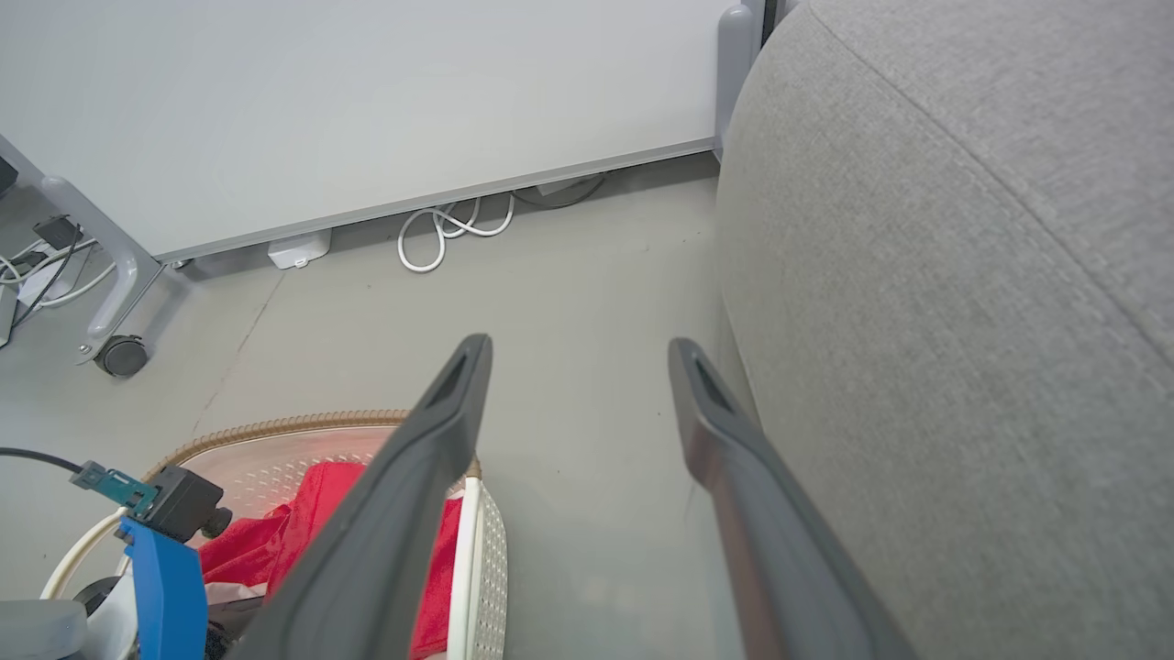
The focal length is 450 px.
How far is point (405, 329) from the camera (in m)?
0.616
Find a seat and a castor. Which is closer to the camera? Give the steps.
Seat: pixel (963, 276), depth ~ 13.6 cm
Castor: pixel (120, 357), depth ~ 63.9 cm
Depths: 13.6 < 63.9
Closer: seat
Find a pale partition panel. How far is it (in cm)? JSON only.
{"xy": [367, 110], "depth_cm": 57.1}
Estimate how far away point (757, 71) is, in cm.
30.0
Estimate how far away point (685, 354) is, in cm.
9.7
